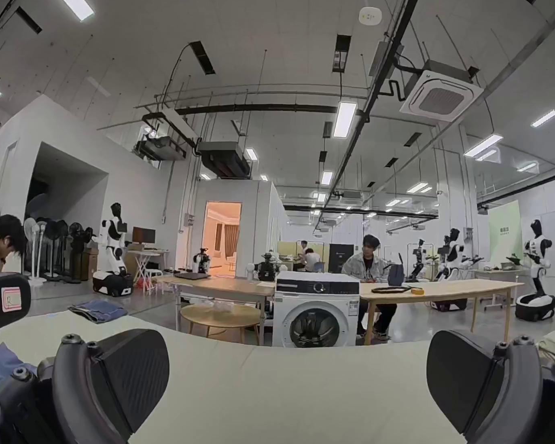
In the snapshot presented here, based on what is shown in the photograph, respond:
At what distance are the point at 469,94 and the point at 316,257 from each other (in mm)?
5232

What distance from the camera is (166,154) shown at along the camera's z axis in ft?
19.037

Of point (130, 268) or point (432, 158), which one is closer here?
point (130, 268)

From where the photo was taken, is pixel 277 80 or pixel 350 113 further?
pixel 277 80

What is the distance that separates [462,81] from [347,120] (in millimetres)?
2183

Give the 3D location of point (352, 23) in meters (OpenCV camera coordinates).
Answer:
(1.379, -3.927, 3.253)

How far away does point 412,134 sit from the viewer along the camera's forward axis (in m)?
6.845

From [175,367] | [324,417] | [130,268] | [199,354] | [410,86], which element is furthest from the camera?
[130,268]

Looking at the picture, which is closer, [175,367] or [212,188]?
[175,367]

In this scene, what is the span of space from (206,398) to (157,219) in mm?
6434

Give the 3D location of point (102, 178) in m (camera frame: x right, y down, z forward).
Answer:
(-4.080, -0.968, 4.302)

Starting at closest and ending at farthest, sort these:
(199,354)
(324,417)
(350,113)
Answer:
1. (324,417)
2. (199,354)
3. (350,113)

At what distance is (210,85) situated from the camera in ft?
18.405

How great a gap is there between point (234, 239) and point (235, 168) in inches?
85.78

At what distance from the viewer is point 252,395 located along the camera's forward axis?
22.95 inches

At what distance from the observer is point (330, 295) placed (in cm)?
148.9

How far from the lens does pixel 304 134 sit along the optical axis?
8035mm

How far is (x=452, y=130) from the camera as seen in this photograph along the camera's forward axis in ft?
18.423

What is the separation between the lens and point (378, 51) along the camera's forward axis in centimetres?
379.5

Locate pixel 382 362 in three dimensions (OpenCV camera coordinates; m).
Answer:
(0.432, 0.596, 0.786)

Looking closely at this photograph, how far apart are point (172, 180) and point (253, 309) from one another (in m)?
5.472

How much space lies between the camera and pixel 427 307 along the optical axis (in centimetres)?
386.5

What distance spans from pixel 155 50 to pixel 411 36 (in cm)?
581.8
